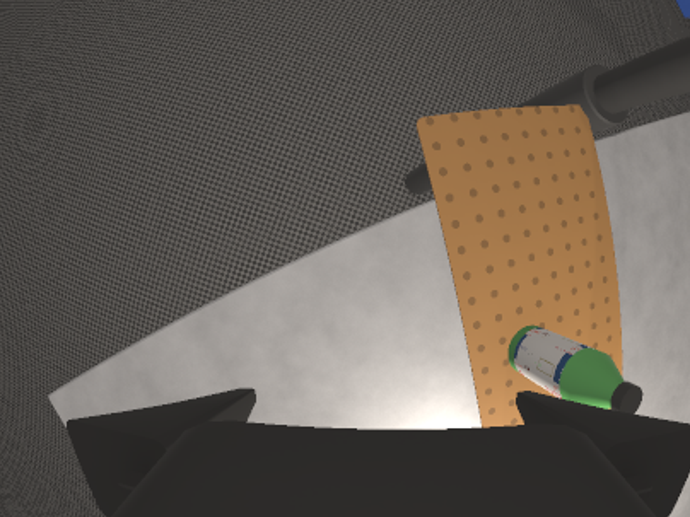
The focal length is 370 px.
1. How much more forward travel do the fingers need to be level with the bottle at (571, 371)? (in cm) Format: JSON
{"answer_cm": 18.6}
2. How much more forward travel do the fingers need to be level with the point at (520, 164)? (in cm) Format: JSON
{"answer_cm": 30.9}
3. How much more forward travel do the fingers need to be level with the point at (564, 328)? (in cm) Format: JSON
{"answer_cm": 31.6}
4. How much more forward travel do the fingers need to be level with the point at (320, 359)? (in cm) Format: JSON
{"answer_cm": 25.5}
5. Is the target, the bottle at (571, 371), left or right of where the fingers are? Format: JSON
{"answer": "right"}
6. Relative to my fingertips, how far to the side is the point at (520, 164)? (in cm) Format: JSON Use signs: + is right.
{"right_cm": 15.4}
